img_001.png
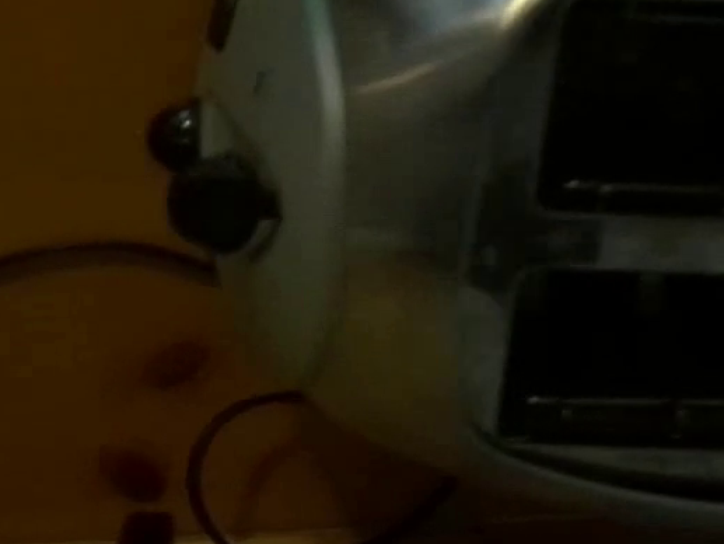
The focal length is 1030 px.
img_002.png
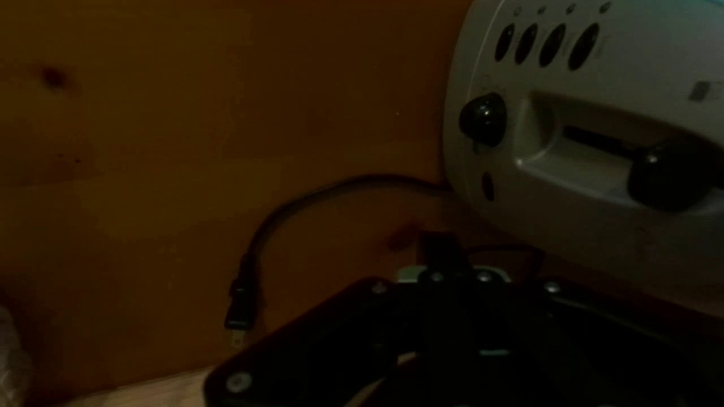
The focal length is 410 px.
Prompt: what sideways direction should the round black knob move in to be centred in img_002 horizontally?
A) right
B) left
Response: B) left

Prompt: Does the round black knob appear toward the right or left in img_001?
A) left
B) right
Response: A) left

